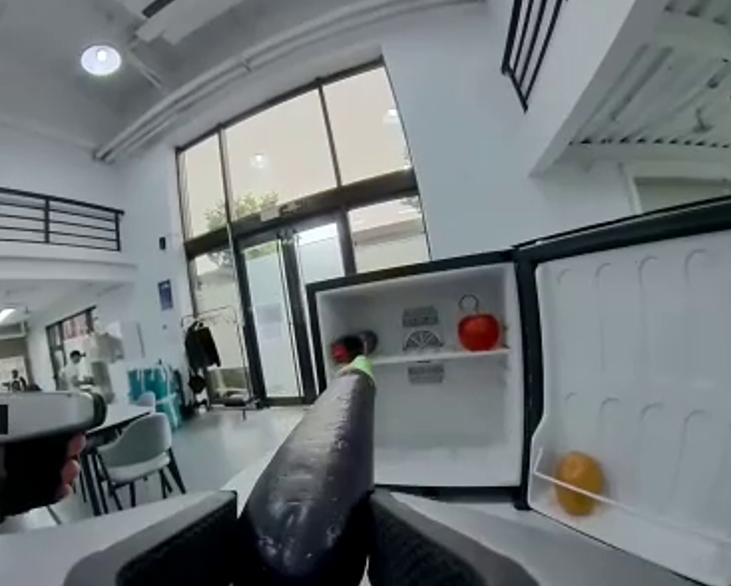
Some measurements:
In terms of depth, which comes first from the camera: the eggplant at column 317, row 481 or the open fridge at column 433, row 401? The nearer one is the eggplant.
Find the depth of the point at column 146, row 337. Depth: 12.7 ft.
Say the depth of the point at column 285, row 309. Looks like 12.9 ft.
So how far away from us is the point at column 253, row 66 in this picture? Its depth is about 11.4 ft.
